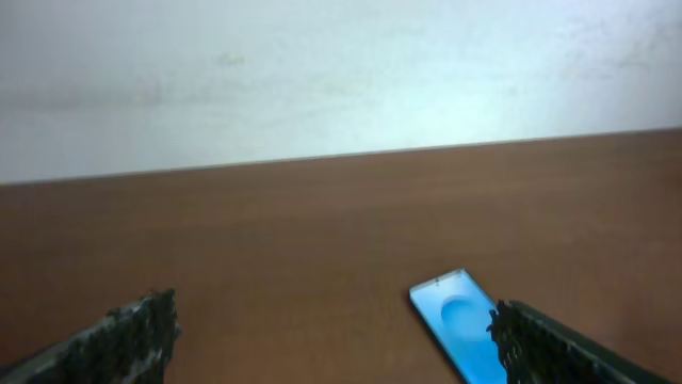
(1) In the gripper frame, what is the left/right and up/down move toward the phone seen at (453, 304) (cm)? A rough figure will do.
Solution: 11 to the right; 19 down
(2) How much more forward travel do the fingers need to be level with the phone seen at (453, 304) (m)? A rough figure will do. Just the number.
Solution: 0.20
